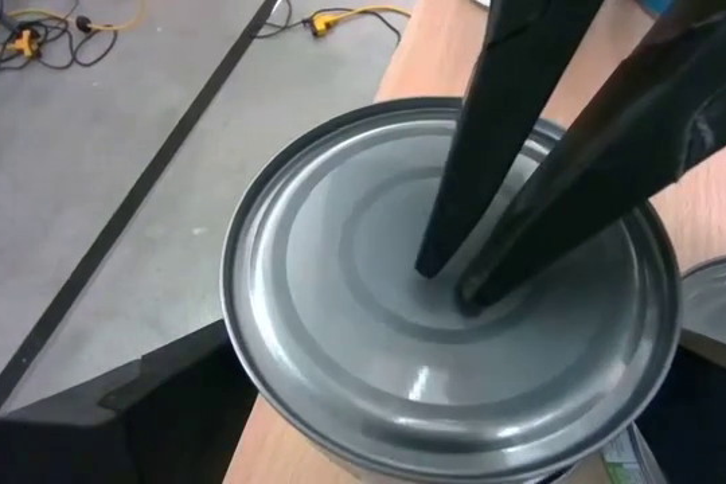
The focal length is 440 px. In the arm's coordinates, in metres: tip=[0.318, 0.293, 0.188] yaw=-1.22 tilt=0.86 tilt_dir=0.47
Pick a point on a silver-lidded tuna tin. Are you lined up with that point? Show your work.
Silver-lidded tuna tin: pixel (440, 395)
Spot straight below the gripper: (437, 323)
Error right in the picture ≈ 0.001 m
Error up in the picture ≈ -0.023 m
Picture right, in the arm's axes = (cos(yaw), sin(yaw)) = (cos(-1.22), sin(-1.22)) = (0.344, -0.939)
Picture up, in the arm's axes = (-sin(yaw), cos(yaw)) = (0.939, 0.344)
Move = error right * picture right + error up * picture up = 0.001 * (0.344, -0.939) + (-0.023) * (0.939, 0.344) = (-0.021, -0.009) m
Target = tip + move = (0.318, 0.293) + (-0.021, -0.009) = (0.297, 0.284) m
Length of the move = sqrt((-0.021)^2 + (-0.009)^2) = 0.023 m
Lined up (within 0.02 m)? 0.023 >= 0.02, so no
